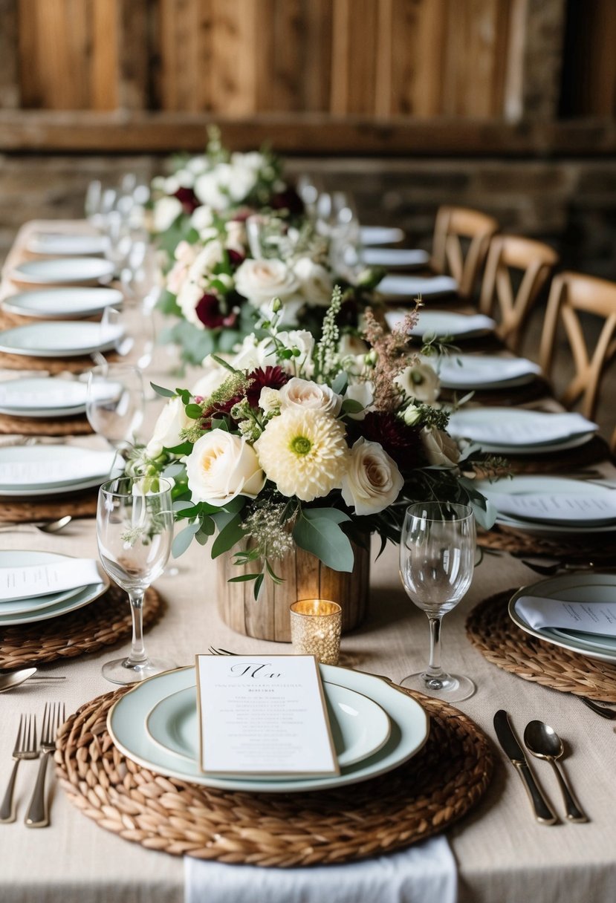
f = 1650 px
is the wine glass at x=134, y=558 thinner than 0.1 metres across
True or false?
True
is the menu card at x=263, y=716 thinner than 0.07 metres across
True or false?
False
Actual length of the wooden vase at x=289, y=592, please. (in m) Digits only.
0.15
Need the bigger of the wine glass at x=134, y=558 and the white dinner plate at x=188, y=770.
white dinner plate
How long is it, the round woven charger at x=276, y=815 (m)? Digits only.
0.33
